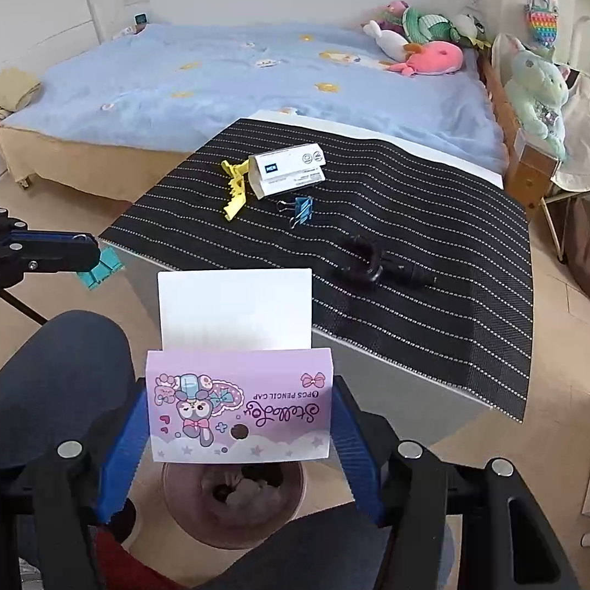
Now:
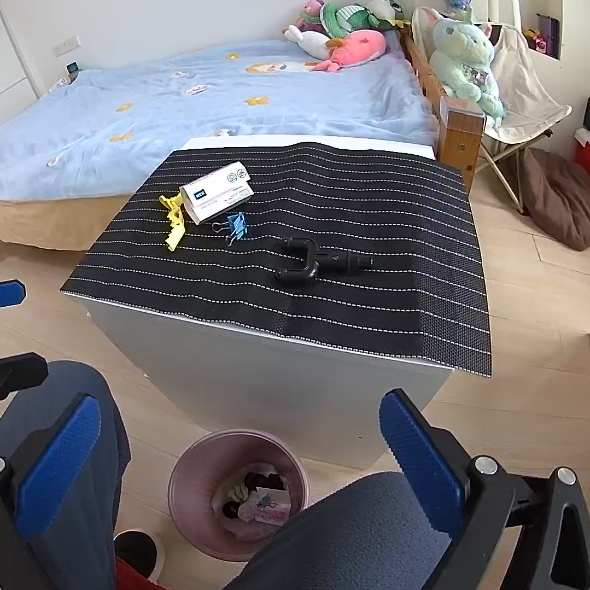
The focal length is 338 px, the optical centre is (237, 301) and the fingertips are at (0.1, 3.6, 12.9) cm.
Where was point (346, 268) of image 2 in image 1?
[409, 279]
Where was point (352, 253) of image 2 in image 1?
[416, 266]
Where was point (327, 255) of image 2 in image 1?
[392, 262]
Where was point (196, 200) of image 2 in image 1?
[266, 174]
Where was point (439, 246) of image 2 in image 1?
[498, 278]
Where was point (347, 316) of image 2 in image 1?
[402, 330]
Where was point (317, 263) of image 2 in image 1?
[381, 267]
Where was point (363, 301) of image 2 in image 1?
[420, 317]
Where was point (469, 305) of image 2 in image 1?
[516, 346]
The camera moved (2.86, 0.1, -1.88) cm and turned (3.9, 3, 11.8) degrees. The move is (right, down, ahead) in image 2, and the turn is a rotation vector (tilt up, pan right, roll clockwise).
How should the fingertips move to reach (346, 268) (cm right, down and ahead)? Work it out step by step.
Match in image 1: (409, 279)
Lens distortion: too large to triangulate
Estimated depth ≈ 27.5 cm
Right of the camera ≈ 9.3 cm
Down from the camera ≈ -2.8 cm
Offset = (right, down, depth) − fingertips = (9.3, -2.8, 27.5) − (0.1, 3.6, 12.9) = (9.2, -6.4, 14.6) cm
Between the fingers? no
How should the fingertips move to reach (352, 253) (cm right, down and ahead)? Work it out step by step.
Match in image 1: (416, 266)
Lens distortion: too large to triangulate
Estimated depth ≈ 27.8 cm
Right of the camera ≈ 10.0 cm
Down from the camera ≈ -4.1 cm
Offset = (right, down, depth) − fingertips = (10.0, -4.1, 27.8) − (0.1, 3.6, 12.9) = (9.9, -7.7, 14.9) cm
Between the fingers? no
